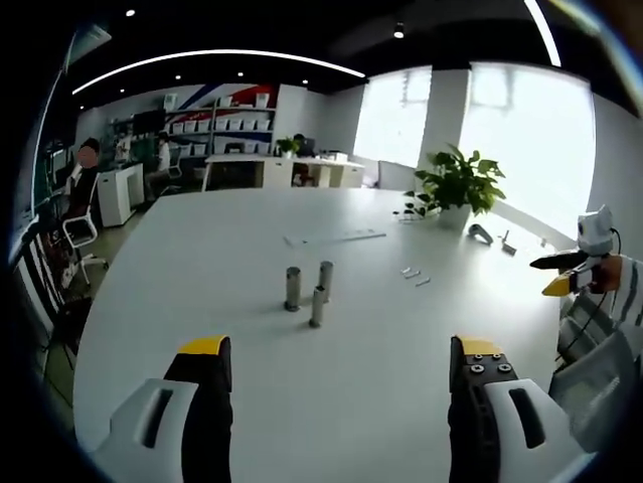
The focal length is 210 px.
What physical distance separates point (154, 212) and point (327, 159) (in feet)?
10.842

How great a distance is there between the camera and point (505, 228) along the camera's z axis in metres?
1.028

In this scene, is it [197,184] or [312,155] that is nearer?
[312,155]

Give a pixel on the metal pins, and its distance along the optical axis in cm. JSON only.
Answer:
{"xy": [316, 304], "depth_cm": 25.9}

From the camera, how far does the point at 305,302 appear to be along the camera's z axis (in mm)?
319

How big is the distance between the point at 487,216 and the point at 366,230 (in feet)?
4.215

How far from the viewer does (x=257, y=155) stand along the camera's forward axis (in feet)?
11.145

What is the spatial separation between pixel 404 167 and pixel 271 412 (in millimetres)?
1902

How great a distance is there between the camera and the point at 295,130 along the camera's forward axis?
4.697m

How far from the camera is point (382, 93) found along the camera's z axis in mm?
3162

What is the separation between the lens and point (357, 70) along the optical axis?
11.321ft

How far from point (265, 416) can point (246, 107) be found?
16.948ft

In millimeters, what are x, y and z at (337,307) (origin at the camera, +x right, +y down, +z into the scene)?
(24, 101, 315)

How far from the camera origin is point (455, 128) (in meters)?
2.006

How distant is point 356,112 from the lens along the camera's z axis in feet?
12.638

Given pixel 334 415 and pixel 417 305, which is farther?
pixel 417 305

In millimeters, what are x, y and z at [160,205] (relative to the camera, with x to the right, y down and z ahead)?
(-626, -140, 644)

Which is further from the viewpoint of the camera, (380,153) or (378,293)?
(380,153)
